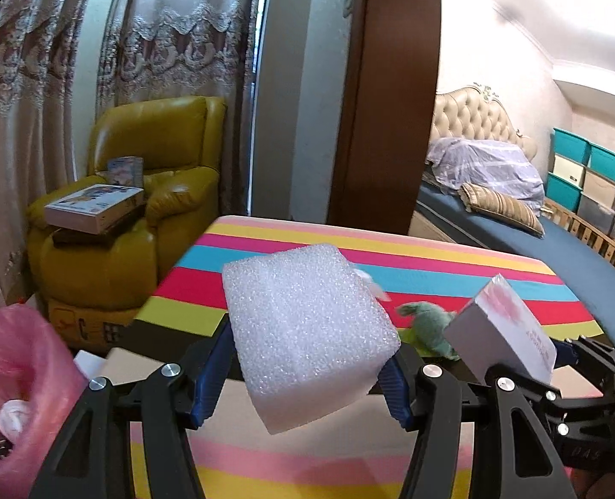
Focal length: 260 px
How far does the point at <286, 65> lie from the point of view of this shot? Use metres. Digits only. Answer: 1.170
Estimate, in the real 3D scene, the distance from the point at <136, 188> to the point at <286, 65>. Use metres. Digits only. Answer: 0.990
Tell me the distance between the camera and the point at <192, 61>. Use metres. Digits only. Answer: 1.222
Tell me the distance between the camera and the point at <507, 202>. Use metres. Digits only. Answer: 1.148
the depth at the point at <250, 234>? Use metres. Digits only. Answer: 0.440
